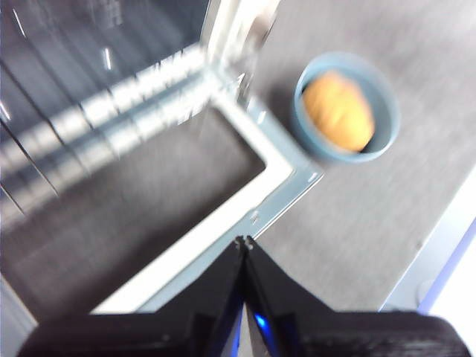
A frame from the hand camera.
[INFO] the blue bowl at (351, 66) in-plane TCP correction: right by 12.5 cm / up by 5.5 cm
